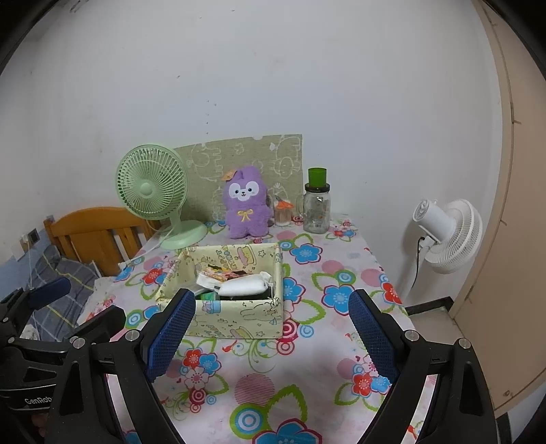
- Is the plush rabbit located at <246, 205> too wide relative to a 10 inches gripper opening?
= No.
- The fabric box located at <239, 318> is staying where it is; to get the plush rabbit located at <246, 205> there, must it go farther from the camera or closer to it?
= closer
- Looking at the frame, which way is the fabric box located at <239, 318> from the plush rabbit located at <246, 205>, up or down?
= down
